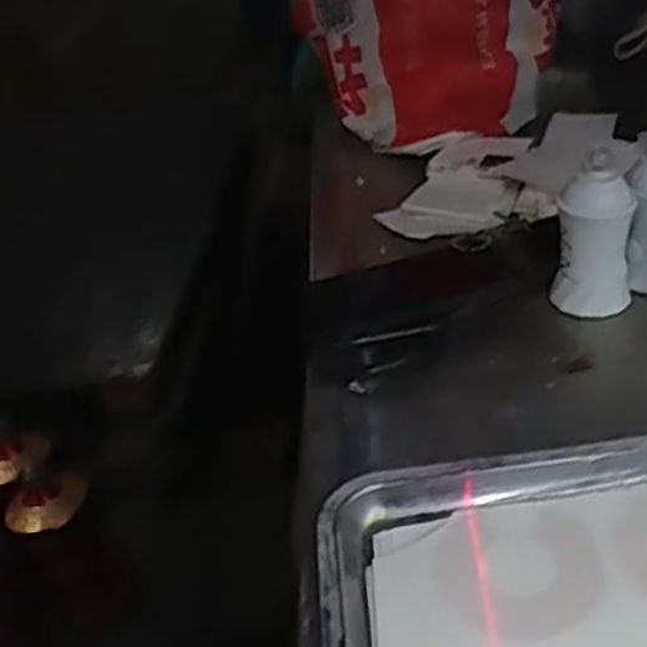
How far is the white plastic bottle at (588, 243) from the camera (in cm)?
66.3
